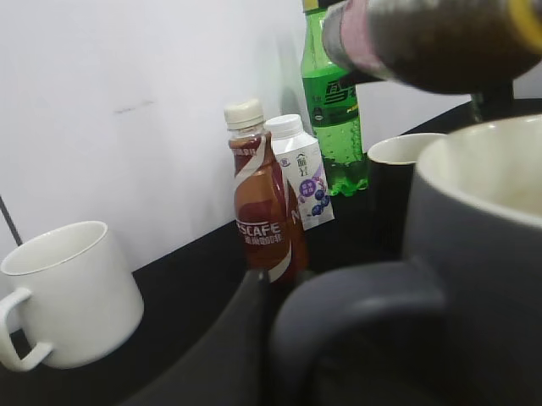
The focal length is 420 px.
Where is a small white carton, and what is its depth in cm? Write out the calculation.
Pixel: (301, 173)
Edge pixels: (283, 115), (325, 222)
Span in pixels = √((325 − 283)² + (222 − 115)²) = 115 px
True span ≈ 12.4 cm
Distance = focal length × true span ÷ span in pixels = 420 × 12.4 ÷ 115 = 45.3 cm
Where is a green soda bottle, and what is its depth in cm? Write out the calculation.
Pixel: (330, 118)
Edge pixels: (307, 106), (357, 96)
Span in pixels = √((357 − 307)² + (106 − 96)²) = 51 px
True span ≈ 5.7 cm
Distance = focal length × true span ÷ span in pixels = 420 × 5.7 ÷ 51 = 46.9 cm
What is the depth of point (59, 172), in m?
0.39
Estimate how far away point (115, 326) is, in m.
0.33
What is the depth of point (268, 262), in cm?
35.1
